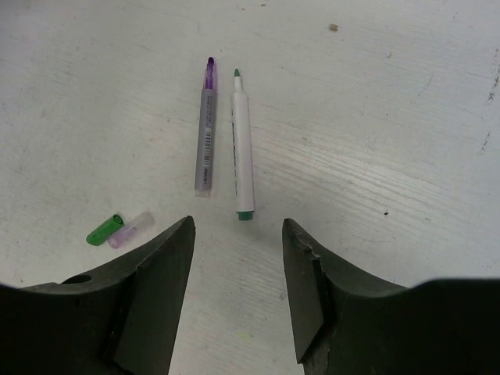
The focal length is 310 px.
Question: From fingertips to the green cap at (x=104, y=230), what's the distance? (in centimeters)
Answer: 14.8

Question: Could you estimate how far the grey-purple pen at (x=205, y=144) is from the fingertips of the gripper? (in centimeters)
Answer: 9.8

Question: How far should the end effector advance along its axis to be level with the white green-tipped pen at (x=243, y=148)? (in centimeters)
Answer: 8.8

